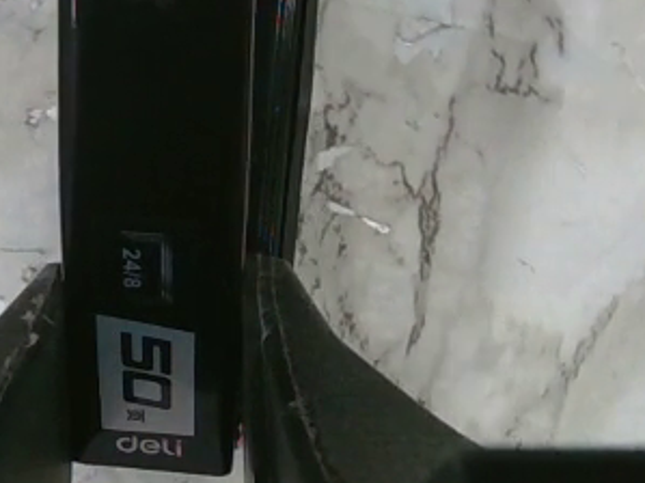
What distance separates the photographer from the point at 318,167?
17.1cm

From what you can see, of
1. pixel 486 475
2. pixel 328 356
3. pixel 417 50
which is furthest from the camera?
pixel 417 50

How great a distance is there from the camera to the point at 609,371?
188 millimetres

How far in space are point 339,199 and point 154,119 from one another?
6.9cm

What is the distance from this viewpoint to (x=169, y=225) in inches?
4.53

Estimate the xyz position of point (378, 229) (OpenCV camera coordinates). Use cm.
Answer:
(1.0, -0.2, 17.6)

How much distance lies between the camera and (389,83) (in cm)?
17.0

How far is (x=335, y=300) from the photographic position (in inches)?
6.97

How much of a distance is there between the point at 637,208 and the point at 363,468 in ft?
0.414

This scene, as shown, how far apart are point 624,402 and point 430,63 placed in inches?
2.99

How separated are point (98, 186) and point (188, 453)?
42 millimetres

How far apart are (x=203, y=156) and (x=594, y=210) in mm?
95

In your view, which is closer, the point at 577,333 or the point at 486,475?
the point at 486,475

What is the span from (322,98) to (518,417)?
0.237 ft

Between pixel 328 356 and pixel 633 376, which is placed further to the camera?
pixel 633 376

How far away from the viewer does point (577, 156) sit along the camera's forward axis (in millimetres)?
179

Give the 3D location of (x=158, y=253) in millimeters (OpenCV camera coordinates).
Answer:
(-21, 1, 117)

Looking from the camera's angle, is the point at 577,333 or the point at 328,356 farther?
the point at 577,333

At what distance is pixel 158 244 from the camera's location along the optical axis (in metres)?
0.116

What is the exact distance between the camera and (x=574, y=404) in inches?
7.43

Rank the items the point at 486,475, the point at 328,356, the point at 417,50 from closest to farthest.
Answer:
1. the point at 486,475
2. the point at 328,356
3. the point at 417,50

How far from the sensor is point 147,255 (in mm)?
117

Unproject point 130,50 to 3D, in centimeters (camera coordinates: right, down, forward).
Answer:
(-2.2, -2.2, 10.5)
